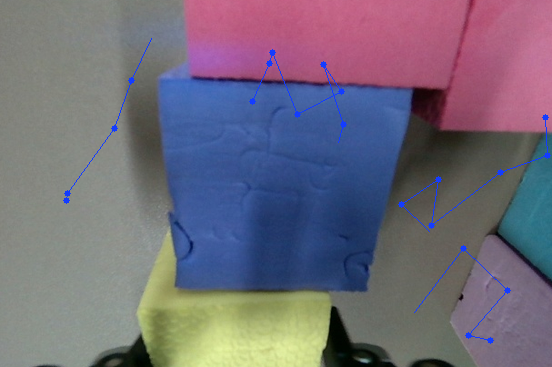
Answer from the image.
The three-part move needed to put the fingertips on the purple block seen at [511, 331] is 11.6cm to the right, 0.0cm down and 1.2cm back.
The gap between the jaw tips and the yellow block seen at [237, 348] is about 5.1cm.
